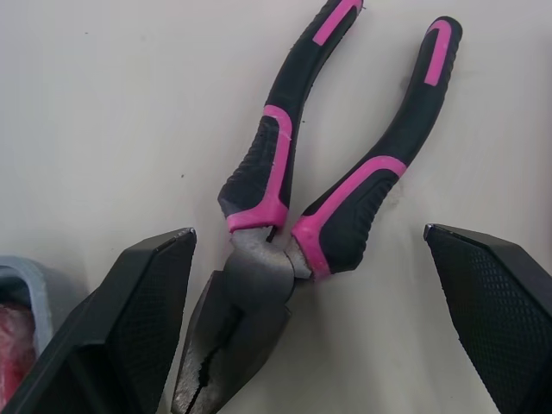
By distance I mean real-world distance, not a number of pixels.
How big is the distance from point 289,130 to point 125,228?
6.9cm

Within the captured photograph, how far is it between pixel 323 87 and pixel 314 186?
0.04 metres

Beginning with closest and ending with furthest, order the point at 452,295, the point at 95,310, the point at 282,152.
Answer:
the point at 95,310
the point at 452,295
the point at 282,152

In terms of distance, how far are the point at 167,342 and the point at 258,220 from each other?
40 millimetres

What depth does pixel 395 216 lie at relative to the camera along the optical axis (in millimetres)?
119

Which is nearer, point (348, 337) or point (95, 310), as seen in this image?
point (95, 310)

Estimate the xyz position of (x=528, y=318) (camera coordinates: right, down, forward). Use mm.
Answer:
(45, 20, 61)

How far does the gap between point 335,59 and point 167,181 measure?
0.280 ft

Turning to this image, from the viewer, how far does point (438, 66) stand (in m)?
0.12

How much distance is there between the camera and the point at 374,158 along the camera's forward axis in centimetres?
10.5

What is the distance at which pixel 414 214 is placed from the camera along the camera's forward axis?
119 mm

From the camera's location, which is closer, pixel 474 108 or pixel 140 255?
pixel 140 255

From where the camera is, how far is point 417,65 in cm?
12.1

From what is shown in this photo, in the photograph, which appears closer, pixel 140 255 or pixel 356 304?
pixel 140 255

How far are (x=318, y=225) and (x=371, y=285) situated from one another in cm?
3.4

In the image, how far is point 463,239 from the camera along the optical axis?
0.08m

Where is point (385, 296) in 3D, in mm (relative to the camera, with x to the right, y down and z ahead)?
(36, 29, 113)

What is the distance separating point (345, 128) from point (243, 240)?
62mm

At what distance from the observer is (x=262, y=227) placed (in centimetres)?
10.0

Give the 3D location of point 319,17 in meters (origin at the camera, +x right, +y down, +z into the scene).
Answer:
(0.016, -0.074, 0.130)

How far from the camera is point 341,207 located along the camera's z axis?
98 millimetres

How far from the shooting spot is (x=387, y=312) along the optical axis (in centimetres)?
11.1

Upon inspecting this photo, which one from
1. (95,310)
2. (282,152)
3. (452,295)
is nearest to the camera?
(95,310)
